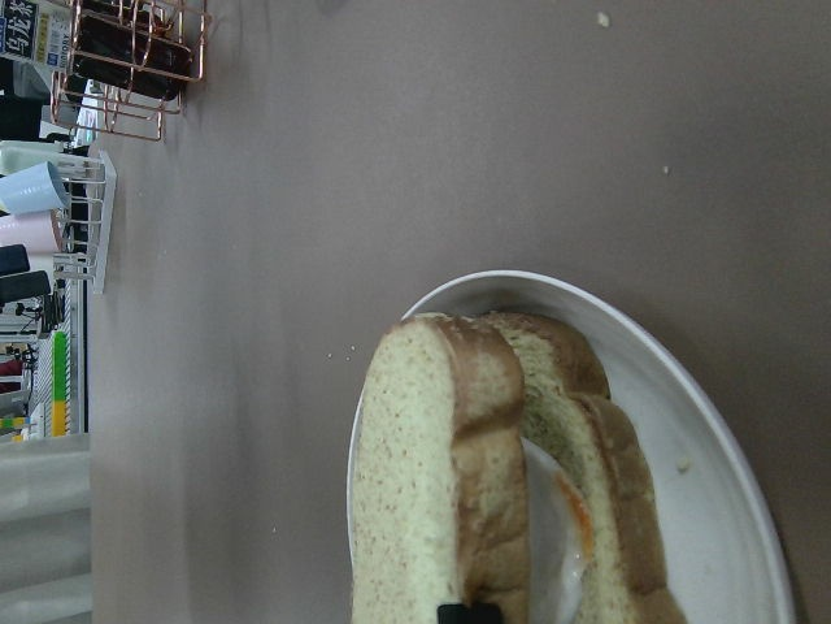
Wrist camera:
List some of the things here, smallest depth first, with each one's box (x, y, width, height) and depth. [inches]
white plate: [405, 270, 390, 354], 6.6 in
dark bottle: [71, 12, 122, 88], 22.8 in
light blue cup: [0, 161, 70, 53], 37.3 in
pink cup: [0, 211, 61, 43], 38.4 in

